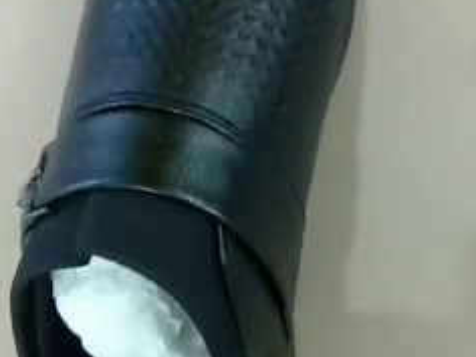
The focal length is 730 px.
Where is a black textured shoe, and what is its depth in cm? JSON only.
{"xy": [176, 172], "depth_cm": 16.8}
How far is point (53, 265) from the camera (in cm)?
17.4
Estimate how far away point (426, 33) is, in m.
0.220
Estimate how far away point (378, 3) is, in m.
0.222
